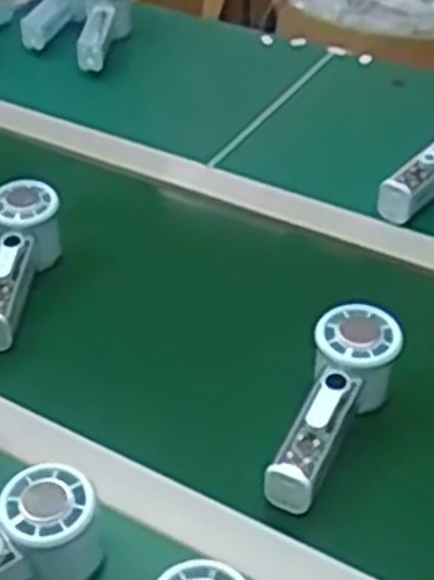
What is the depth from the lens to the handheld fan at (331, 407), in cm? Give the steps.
Edges: (371, 304), (296, 515)
True size across the line of sight ≈ 15.3 cm
Size in pixels = √((371 - 296)² + (515 - 304)²) = 224 px
Focal length ≈ 930 px
Distance = focal length × true size / size in pixels = 930 × 15.3 / 224 = 63.5 cm
